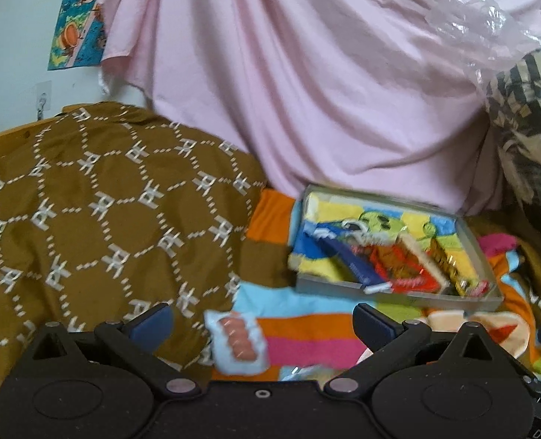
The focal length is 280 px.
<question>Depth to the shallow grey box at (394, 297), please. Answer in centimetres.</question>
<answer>33.8cm</answer>
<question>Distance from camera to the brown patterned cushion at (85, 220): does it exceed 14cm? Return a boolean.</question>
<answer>true</answer>
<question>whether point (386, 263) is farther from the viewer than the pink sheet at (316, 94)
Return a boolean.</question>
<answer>false</answer>
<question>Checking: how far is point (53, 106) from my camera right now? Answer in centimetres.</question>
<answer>52.8cm</answer>
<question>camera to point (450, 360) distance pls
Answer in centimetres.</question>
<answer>6.0cm</answer>
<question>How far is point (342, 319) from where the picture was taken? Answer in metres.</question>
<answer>0.338m</answer>
